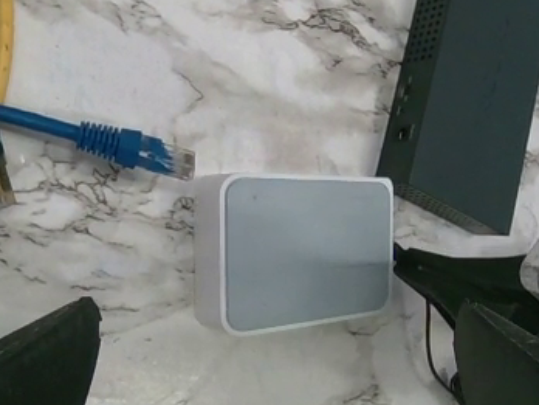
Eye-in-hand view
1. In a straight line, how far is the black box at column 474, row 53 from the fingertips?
approximately 25.5 cm
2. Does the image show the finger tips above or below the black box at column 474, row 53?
below
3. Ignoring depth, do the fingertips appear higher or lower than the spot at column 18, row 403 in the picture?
higher
